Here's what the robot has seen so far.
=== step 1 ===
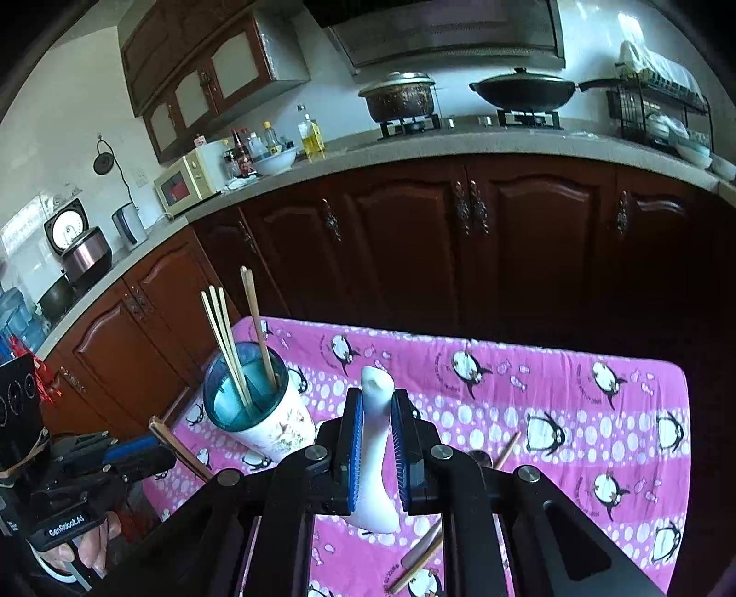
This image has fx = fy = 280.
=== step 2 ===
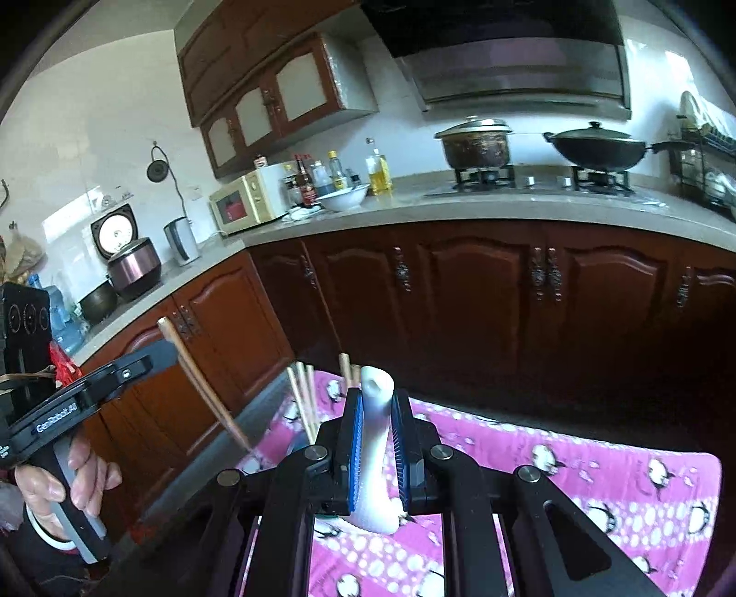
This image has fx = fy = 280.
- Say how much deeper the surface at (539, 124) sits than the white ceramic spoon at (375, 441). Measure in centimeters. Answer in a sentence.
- Along the optical axis, the surface at (539, 124) lies beyond the white ceramic spoon at (375, 441) by 61.2 cm.
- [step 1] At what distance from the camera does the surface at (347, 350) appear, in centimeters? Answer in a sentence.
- In camera coordinates, the surface at (347, 350) has a depth of 43.8 cm.
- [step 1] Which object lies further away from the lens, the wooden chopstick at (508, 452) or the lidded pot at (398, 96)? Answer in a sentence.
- Comparing the wooden chopstick at (508, 452) with the lidded pot at (398, 96), the object at greater depth is the lidded pot.
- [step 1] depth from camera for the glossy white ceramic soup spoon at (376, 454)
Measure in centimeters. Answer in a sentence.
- The camera sees the glossy white ceramic soup spoon at (376, 454) at a depth of 13.4 cm.
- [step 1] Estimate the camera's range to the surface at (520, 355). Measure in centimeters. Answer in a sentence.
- The surface at (520, 355) lies at roughly 32.9 cm from the camera.
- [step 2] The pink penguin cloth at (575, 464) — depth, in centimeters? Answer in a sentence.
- The camera sees the pink penguin cloth at (575, 464) at a depth of 27.4 cm.
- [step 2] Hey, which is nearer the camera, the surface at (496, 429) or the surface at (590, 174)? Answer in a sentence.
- Measured from the camera, the closer of the surface at (496, 429) and the surface at (590, 174) is the surface at (496, 429).
